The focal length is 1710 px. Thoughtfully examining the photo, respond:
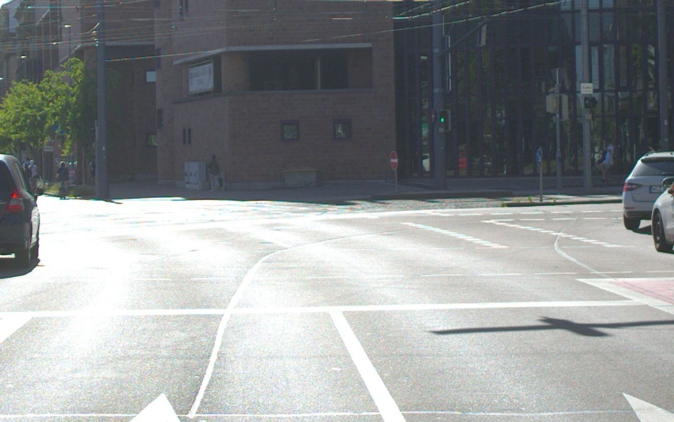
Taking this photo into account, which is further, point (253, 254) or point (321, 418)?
point (253, 254)

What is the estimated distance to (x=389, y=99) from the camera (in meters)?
78.7

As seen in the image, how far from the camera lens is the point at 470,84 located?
77821 millimetres

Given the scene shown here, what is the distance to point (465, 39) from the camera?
70.4m

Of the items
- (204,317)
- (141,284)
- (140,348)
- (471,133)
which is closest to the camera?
(140,348)

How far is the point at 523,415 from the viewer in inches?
387

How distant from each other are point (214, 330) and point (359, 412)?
4.41m

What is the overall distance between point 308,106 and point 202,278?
193 ft

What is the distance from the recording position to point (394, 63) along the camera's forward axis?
78668mm

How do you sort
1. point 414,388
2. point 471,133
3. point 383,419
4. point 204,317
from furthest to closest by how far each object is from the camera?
point 471,133 → point 204,317 → point 414,388 → point 383,419

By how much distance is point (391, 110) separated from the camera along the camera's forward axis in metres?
78.7

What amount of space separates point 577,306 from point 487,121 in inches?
2426

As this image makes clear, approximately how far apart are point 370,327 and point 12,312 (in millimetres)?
3643

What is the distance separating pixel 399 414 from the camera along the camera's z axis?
389 inches

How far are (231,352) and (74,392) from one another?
206 cm

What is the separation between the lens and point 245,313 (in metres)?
16.0

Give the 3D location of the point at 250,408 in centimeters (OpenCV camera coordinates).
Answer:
(-51, 115, 1006)

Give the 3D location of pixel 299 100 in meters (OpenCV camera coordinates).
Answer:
(-1.74, -5.02, 78.70)

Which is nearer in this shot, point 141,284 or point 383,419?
point 383,419

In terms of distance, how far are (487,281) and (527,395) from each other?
8746 millimetres

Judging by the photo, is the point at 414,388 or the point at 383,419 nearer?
the point at 383,419

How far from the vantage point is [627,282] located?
19222mm

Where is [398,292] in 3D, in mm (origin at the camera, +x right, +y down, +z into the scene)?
(640, 851, 17971)
